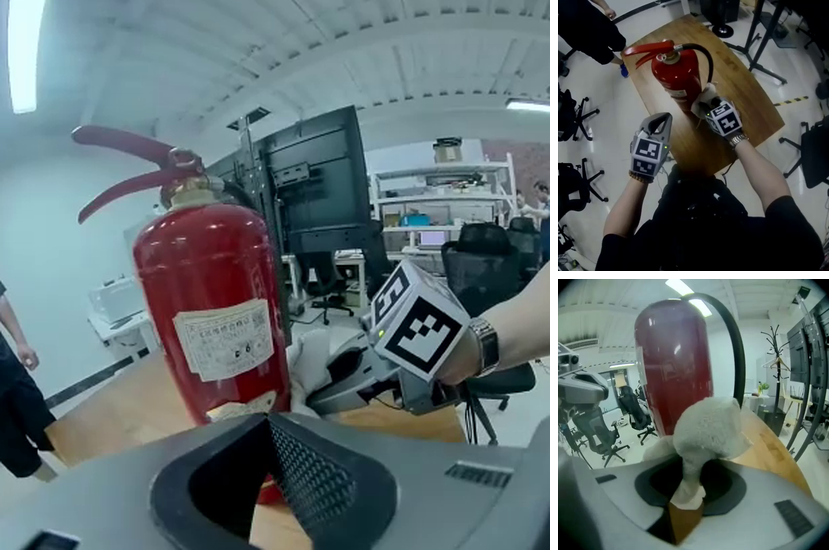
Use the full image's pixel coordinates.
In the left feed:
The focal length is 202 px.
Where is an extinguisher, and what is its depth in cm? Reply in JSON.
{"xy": [211, 312], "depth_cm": 14.0}
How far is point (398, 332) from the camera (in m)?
0.146
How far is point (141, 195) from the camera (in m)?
1.979
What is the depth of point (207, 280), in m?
0.134
